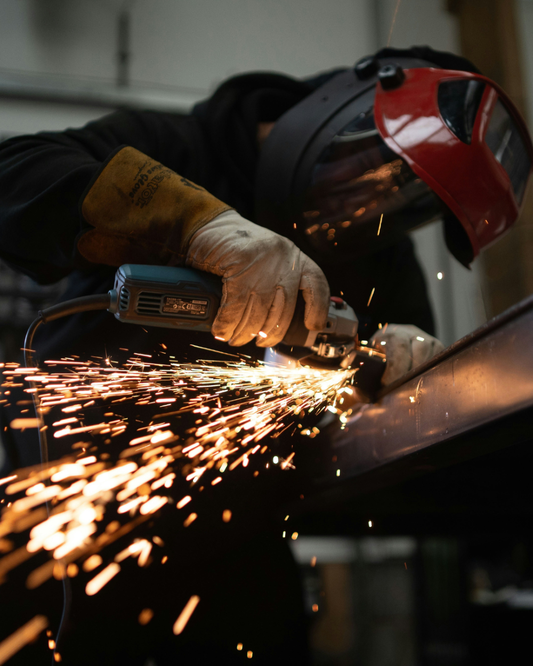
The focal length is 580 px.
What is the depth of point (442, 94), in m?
0.777
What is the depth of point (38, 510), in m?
0.754
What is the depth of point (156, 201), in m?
0.618
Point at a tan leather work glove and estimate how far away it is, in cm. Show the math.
Pixel: (206, 242)
Edges: (92, 184), (325, 320)
Size in the image = √((325 − 92)² + (320 − 184)²) = 270 px
Real size ≈ 29.0 cm
Depth = focal length × real size ÷ size in the image = 580 × 29.0 ÷ 270 = 62.3 cm
